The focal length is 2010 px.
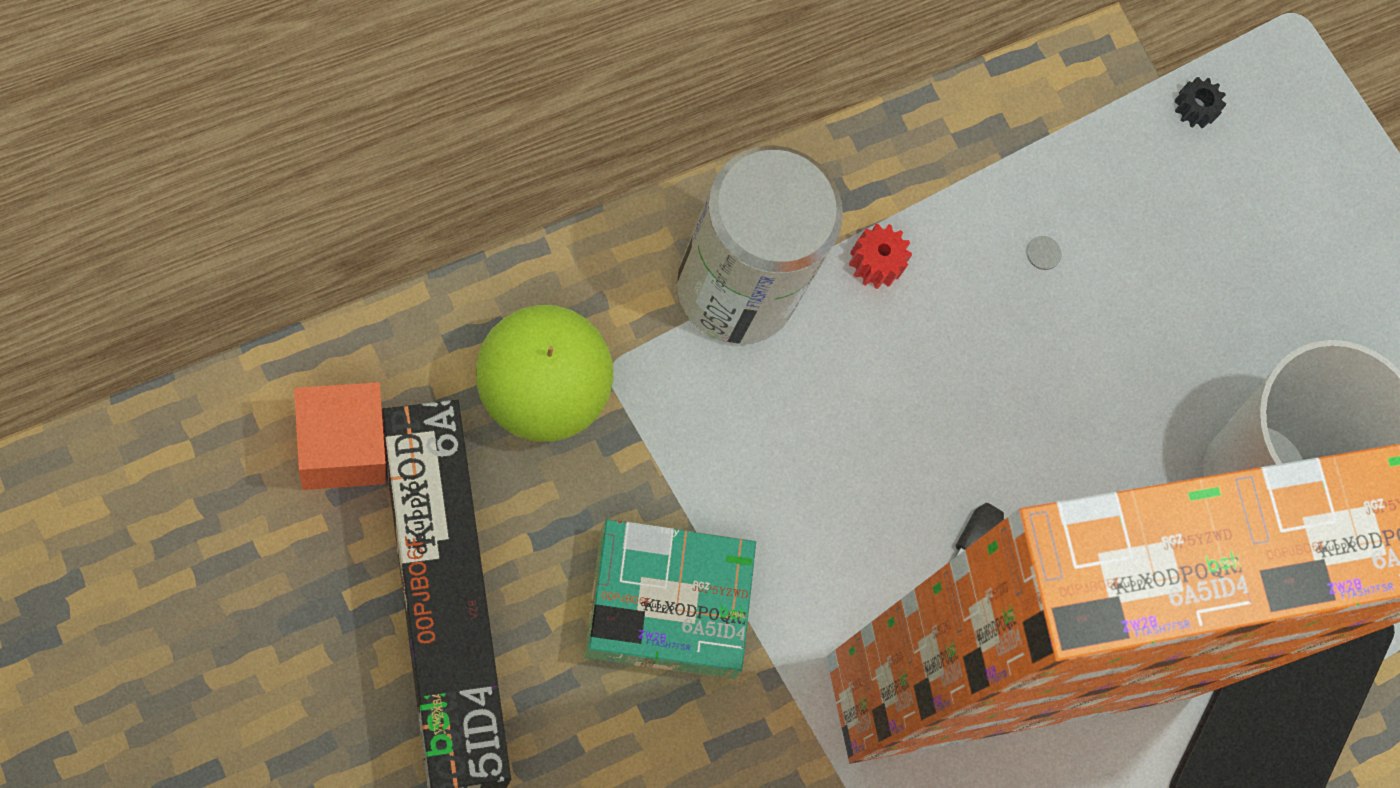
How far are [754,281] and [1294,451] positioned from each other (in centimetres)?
33.6

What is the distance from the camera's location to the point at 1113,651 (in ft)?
2.342

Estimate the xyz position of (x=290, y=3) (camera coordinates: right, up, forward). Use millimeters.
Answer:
(-390, 372, 1919)

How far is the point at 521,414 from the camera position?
0.999 m

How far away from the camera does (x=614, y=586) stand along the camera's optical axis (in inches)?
39.51

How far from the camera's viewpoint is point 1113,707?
3.304ft

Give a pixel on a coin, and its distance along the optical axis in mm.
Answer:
[1043, 253], 1119 mm

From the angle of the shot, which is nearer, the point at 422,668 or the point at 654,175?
the point at 422,668

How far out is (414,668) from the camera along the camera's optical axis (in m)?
0.973

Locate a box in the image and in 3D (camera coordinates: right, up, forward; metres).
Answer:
(670, 599), at (-0.015, -0.103, 1.006)

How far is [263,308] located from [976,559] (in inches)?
46.34

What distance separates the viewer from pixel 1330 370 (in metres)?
1.038

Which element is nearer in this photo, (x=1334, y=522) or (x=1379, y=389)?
(x=1334, y=522)

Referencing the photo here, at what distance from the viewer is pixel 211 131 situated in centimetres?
187.1

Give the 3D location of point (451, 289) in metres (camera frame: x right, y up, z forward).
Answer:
(-0.131, 0.055, 1.065)

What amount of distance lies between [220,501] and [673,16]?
3.517 feet

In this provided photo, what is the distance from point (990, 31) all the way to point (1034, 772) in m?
1.140

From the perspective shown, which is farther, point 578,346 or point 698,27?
point 698,27

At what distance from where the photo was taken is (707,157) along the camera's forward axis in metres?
1.938
